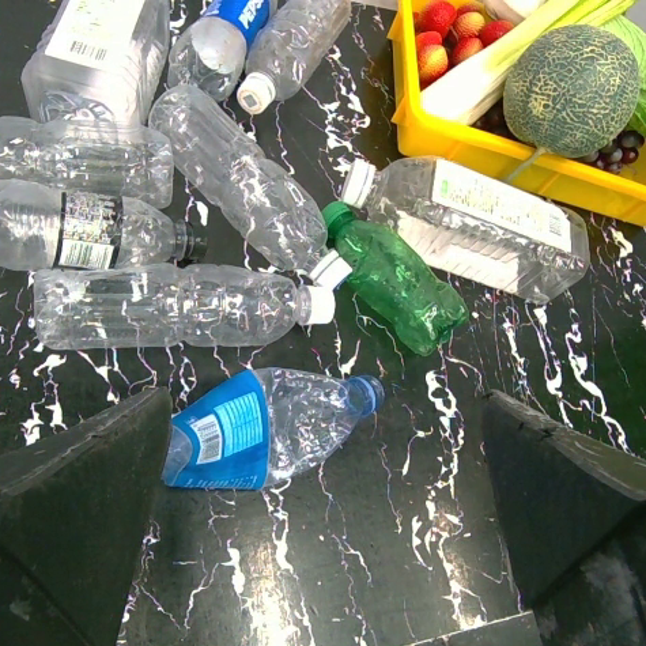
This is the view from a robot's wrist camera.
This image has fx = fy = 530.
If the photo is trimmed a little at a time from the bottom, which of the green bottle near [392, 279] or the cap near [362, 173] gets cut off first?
the green bottle
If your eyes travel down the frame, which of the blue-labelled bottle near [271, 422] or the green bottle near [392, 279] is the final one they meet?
the blue-labelled bottle
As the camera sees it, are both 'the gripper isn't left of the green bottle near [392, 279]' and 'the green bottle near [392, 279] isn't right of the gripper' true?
no
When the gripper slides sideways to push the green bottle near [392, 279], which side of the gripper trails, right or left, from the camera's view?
left
